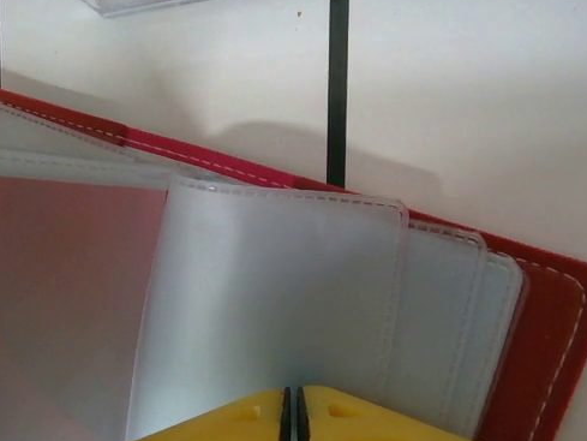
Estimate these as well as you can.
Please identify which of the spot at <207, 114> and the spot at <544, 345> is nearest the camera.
The spot at <544, 345>.

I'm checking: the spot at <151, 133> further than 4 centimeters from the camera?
Yep.

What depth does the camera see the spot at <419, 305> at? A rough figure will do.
8 centimeters.

